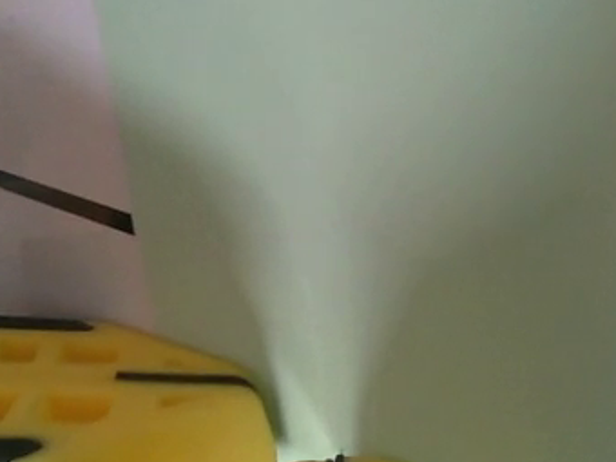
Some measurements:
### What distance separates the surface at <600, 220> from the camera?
0.083 metres

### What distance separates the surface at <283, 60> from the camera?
0.103 metres

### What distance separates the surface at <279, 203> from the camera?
0.109 metres

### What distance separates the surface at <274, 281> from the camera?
0.113 metres

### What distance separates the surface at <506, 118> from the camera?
0.086 metres

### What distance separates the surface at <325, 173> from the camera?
0.102 metres

